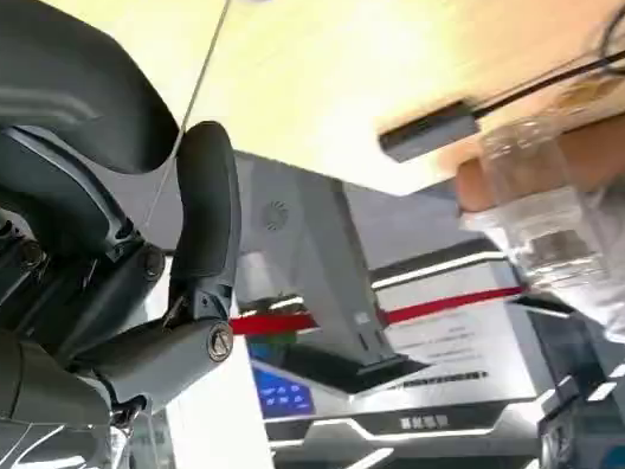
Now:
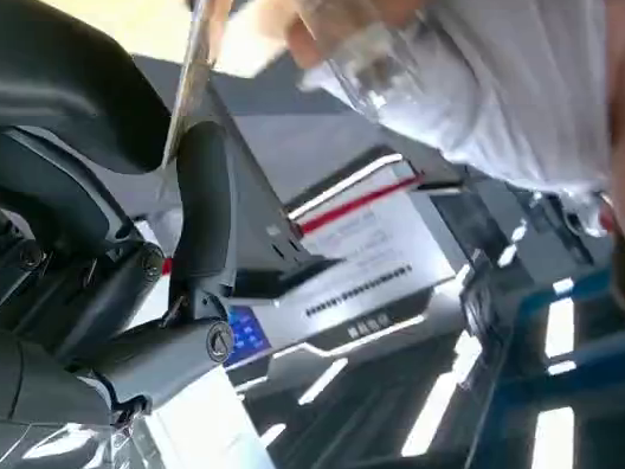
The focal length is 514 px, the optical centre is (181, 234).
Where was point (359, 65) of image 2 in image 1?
[536, 231]
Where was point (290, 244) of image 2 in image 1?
[376, 335]
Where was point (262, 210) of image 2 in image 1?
[352, 290]
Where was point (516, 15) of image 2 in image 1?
out of view
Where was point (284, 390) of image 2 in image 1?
[318, 461]
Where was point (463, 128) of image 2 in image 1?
out of view
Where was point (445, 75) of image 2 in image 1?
out of view
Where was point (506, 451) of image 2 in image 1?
out of view
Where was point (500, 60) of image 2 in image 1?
out of view
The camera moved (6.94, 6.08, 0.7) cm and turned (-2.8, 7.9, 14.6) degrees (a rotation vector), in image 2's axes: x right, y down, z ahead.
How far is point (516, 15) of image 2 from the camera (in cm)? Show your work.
In image 1: out of view, so can't triangulate
Depth by eye: about 51.4 cm
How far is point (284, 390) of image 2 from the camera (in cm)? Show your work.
In image 1: (318, 461)
Lens distortion: small
Corrected for the turn = (318, 461) rotated by (2.8, -7.9, -14.6) degrees = (290, 394)
Disparity in x = 290 - 284 = 6 px, too small to triangulate
Depth by eye: about 505.0 cm
